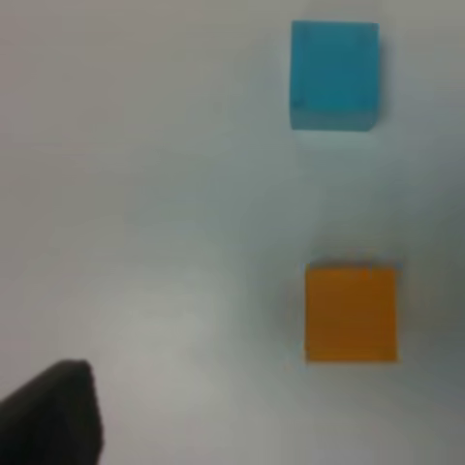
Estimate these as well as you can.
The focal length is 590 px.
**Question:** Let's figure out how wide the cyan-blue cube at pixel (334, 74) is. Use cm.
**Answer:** 3.9 cm

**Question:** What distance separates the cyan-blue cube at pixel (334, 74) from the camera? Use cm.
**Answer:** 25.6 cm

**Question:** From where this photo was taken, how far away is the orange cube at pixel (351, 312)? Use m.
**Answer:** 0.251 m

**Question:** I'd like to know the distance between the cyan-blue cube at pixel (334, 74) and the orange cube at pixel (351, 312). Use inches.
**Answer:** 4.1 in

